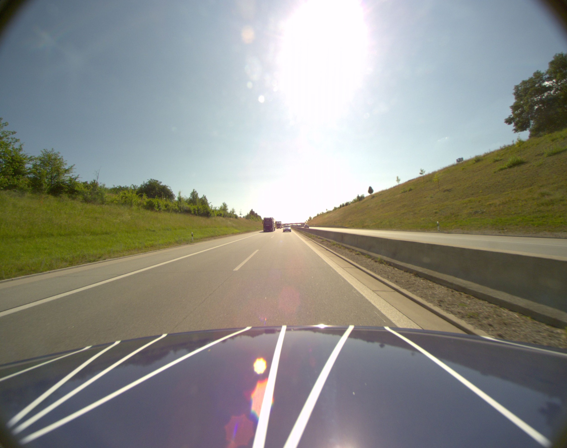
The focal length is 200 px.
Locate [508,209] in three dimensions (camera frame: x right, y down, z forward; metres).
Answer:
(21.79, -1.66, 19.41)

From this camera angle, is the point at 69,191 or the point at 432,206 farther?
the point at 432,206

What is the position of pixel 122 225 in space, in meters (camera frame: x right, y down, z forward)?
(-14.21, -0.04, 17.49)

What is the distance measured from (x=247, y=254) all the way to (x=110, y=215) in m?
15.6

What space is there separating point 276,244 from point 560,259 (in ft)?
47.6

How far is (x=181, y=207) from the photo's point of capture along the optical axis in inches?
1454

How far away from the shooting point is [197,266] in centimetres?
854

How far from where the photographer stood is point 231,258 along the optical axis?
10520 mm

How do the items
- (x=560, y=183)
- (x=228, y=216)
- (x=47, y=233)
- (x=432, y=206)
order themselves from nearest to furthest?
(x=47, y=233) < (x=560, y=183) < (x=432, y=206) < (x=228, y=216)

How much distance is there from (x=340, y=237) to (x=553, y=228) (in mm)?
15199

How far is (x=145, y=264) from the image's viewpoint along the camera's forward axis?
9533 mm

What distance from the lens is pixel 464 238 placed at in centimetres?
1467

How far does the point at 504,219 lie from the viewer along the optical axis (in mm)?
18005

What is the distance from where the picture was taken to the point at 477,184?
31221mm

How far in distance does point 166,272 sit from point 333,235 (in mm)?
10779

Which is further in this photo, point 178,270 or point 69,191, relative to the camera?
point 69,191

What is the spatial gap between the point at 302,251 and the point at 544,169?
107 ft

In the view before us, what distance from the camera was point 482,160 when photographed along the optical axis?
4528cm

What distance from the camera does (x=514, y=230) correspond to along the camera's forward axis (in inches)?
615

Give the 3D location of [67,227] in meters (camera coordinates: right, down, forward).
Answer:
(-14.08, 0.10, 12.92)

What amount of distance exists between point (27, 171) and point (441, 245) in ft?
100

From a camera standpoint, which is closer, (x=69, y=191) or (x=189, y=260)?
(x=189, y=260)

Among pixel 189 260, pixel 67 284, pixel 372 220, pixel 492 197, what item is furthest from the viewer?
pixel 372 220
